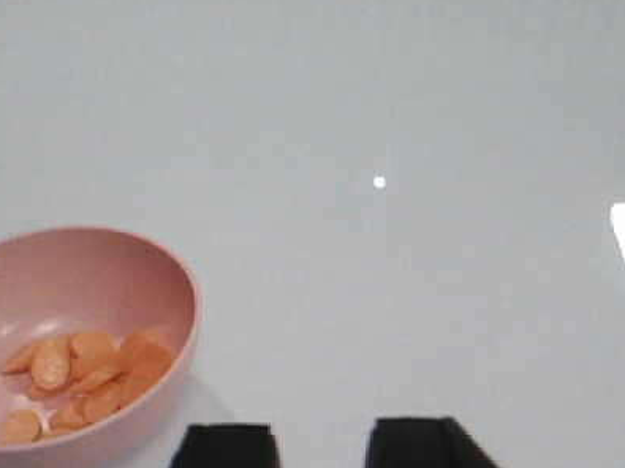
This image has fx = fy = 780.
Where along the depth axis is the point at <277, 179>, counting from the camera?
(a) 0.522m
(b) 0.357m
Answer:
(a) 0.522m
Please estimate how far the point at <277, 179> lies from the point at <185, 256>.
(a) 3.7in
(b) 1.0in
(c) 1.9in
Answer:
(a) 3.7in
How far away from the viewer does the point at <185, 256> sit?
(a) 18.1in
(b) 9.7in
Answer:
(a) 18.1in
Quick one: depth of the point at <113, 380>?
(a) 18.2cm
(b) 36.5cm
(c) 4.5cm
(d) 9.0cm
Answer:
(b) 36.5cm
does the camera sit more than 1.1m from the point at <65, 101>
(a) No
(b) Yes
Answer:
(a) No
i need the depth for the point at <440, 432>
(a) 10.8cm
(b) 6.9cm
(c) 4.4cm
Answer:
(a) 10.8cm
